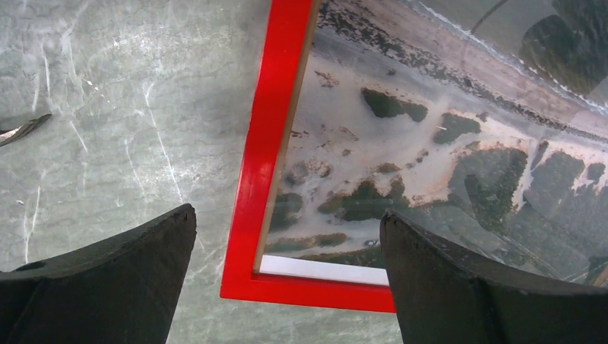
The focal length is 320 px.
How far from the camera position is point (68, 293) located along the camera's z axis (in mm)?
67

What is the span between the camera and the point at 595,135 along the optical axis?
0.778ft

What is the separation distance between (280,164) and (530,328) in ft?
0.537

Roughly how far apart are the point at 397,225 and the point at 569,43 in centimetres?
18.8

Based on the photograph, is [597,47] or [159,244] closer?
[159,244]

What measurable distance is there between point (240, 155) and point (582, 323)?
0.620ft

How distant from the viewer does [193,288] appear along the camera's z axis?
249 millimetres

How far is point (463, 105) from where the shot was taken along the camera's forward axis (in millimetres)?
215

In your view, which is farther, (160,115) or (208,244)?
(208,244)

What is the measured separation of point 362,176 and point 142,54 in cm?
15.9

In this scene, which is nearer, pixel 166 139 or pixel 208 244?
pixel 166 139

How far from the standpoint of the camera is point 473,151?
0.229 meters

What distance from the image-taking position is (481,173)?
9.35 inches

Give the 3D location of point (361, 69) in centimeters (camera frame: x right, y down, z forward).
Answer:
(3.6, -6.3, 19.7)

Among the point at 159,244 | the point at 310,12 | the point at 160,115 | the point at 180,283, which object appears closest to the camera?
the point at 159,244

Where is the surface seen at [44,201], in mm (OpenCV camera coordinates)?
(-173, 20, 206)

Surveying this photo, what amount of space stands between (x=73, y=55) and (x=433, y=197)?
0.829 ft

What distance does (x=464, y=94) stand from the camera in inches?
8.35

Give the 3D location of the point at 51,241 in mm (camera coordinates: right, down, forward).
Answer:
(-178, 49, 218)

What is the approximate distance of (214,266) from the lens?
0.798ft

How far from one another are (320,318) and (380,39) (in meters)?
0.230

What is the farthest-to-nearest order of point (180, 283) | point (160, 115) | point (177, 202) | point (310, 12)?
point (177, 202)
point (160, 115)
point (310, 12)
point (180, 283)

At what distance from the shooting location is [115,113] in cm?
19.1
